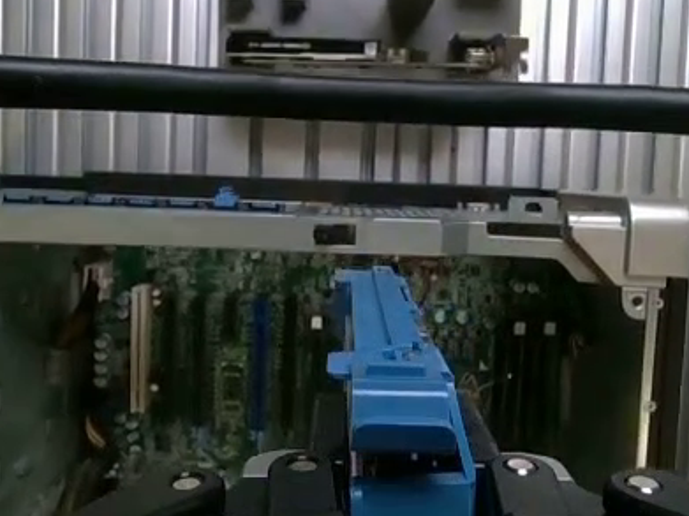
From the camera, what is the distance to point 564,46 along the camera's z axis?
0.479m

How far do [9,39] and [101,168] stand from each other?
4.32 inches

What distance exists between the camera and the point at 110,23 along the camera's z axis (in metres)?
0.473

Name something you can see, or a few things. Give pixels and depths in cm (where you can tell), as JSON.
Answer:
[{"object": "disk", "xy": [393, 356]}, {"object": "blue rail", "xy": [397, 457], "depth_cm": 11.7}, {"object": "black cable", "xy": [309, 94]}]

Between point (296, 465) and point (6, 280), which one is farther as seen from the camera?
point (6, 280)

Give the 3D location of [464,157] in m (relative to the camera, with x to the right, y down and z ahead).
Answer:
(0.085, -0.071, 0.488)

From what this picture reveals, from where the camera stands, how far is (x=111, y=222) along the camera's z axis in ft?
1.055

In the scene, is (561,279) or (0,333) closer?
(0,333)

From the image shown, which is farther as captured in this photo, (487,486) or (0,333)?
(0,333)

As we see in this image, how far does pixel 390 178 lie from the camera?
489 mm

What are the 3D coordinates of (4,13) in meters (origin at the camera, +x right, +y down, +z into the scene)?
(-0.237, -0.170, 0.470)

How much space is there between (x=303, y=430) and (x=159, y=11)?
0.309 m

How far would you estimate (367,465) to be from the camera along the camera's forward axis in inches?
4.67

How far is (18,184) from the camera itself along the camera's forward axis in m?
0.478

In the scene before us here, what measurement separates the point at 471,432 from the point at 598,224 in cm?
23.1

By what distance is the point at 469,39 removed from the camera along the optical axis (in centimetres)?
43.5

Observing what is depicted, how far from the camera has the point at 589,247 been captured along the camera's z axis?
1.084 ft

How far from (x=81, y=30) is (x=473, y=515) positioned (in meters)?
0.459
